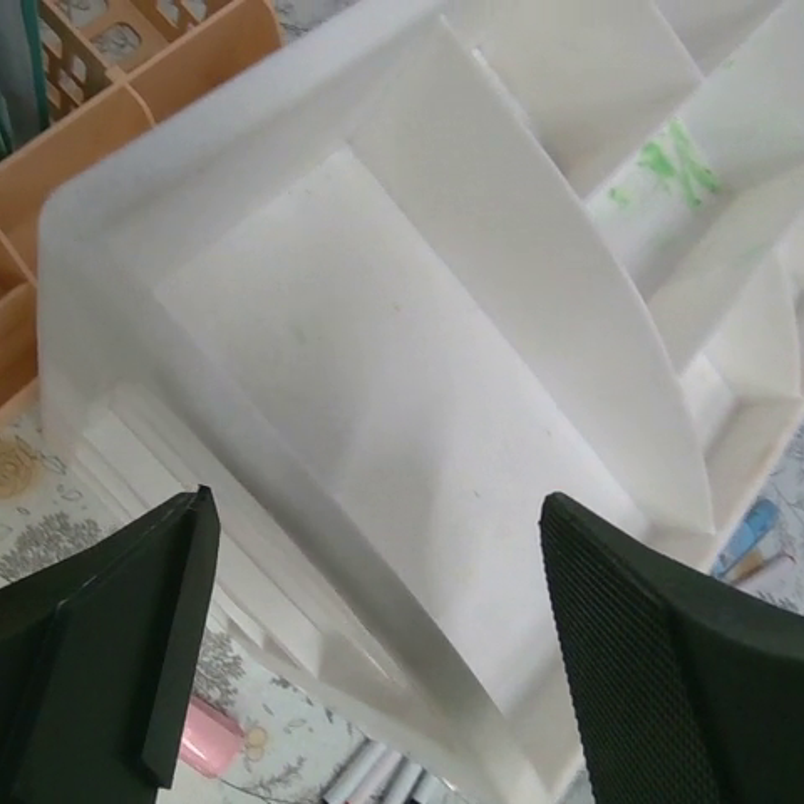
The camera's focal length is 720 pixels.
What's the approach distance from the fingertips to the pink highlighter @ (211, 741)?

The pink highlighter @ (211, 741) is 0.7 inches ahead.

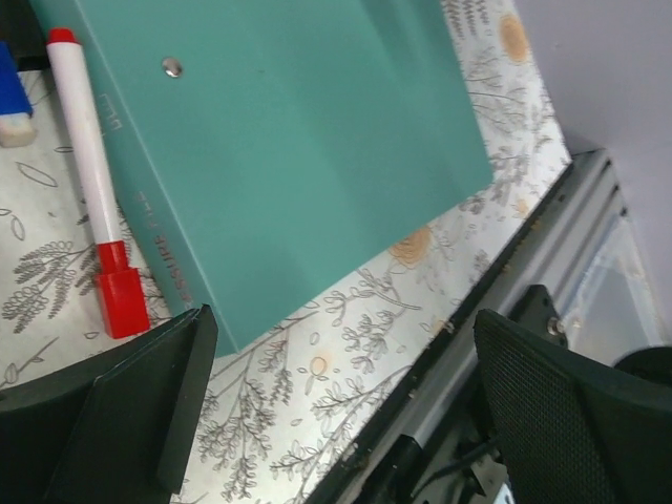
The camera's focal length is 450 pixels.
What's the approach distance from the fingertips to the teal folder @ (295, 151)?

The teal folder @ (295, 151) is 3.6 inches ahead.

